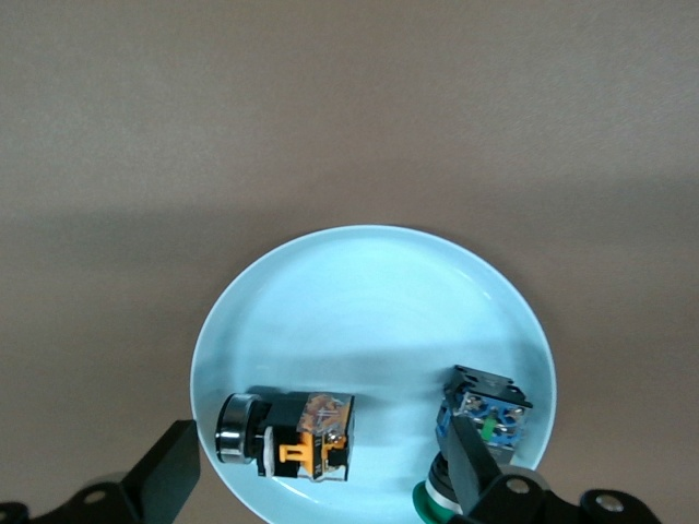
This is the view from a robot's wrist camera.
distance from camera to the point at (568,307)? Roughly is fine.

It's about 22cm away.

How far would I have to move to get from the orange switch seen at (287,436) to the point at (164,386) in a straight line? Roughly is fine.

roughly 9cm

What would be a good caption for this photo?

Two electrical push-button switches and a black gripper at a pale blue plate on a brownish surface.

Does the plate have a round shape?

Yes, it is round.

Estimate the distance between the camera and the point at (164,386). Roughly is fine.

The point at (164,386) sits about 24cm away.

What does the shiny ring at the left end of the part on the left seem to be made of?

Metal

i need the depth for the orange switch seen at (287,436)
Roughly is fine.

Depth: 20cm.

